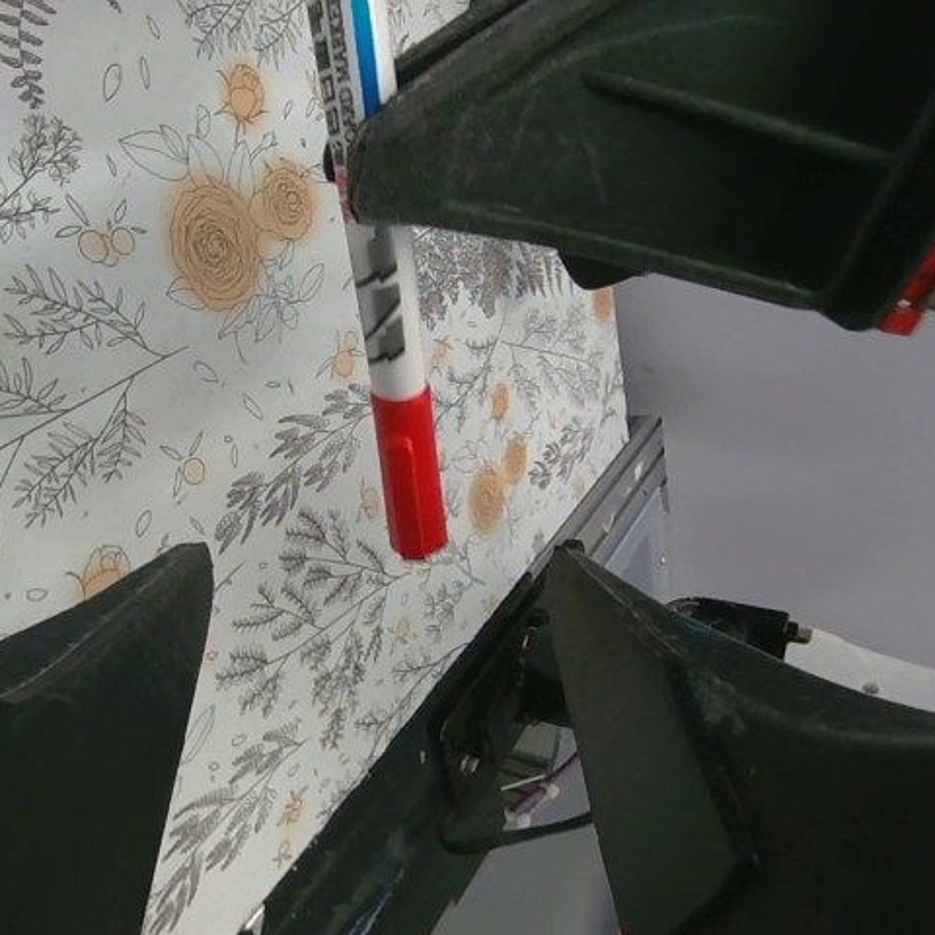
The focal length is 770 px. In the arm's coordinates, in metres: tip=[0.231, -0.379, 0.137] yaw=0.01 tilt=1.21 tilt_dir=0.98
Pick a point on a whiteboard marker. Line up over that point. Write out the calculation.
Whiteboard marker: pixel (404, 443)
Spot straight below the gripper: (39, 537)
Error right in the picture ~ -0.010 m, after correcting for the viewing angle (in raw pixels, the point is right of the landing spot)
Error up in the picture ~ 0.023 m
Picture right, in the arm's axes = (cos(yaw), sin(yaw)) = (cos(0.01), sin(0.01)) = (1.000, 0.010)
Picture up, in the arm's axes = (-sin(yaw), cos(yaw)) = (-0.010, 1.000)
Move = error right * picture right + error up * picture up = -0.010 * (1.000, 0.010) + 0.023 * (-0.010, 1.000) = (-0.010, 0.023) m
Goal = tip + move = (0.231, -0.379) + (-0.010, 0.023) = (0.221, -0.356) m
Length of the move = sqrt((-0.010)**2 + 0.023**2) = 0.025 m
Lined up already (within 0.02 m)? 0.025 >= 0.02, so no
